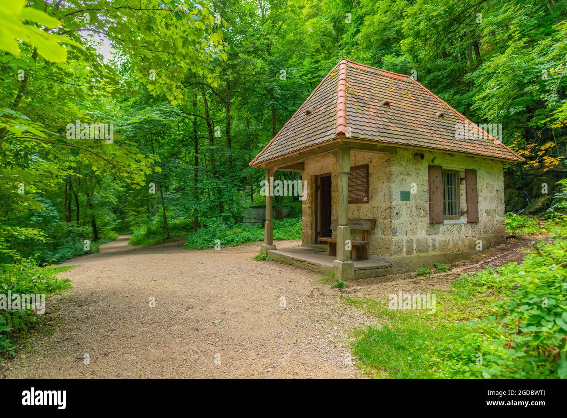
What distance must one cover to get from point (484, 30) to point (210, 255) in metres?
13.6

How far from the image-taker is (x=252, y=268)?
327 inches

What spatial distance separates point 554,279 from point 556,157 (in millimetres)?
12627

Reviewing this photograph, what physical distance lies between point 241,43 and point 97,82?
12.5 meters

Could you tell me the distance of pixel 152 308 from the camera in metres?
4.88

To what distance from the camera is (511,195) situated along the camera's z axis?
12.9 m

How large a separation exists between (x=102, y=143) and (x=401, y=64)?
14.9 metres

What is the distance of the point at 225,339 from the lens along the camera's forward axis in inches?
149

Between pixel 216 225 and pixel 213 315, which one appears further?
pixel 216 225

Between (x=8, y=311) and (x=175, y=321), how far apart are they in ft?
7.03

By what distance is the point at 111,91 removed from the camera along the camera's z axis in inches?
181

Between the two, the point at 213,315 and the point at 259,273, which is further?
the point at 259,273

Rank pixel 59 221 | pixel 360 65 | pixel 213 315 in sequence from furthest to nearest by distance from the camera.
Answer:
pixel 59 221
pixel 360 65
pixel 213 315

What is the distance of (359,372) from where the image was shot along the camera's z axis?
2926 mm

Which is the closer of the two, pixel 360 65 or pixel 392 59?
pixel 360 65

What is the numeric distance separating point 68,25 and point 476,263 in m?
10.1

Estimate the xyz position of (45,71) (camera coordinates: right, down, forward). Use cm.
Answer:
(-362, -208, 421)

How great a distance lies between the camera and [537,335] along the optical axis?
2123 millimetres

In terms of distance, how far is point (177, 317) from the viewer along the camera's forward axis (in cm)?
450

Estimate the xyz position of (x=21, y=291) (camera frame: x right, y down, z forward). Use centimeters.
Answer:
(-411, 130, 436)

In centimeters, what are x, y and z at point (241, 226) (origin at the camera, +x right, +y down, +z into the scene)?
(-226, 94, 1489)

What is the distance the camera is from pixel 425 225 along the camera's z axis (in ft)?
24.6

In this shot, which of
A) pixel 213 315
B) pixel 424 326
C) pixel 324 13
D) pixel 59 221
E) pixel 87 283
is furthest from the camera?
pixel 324 13
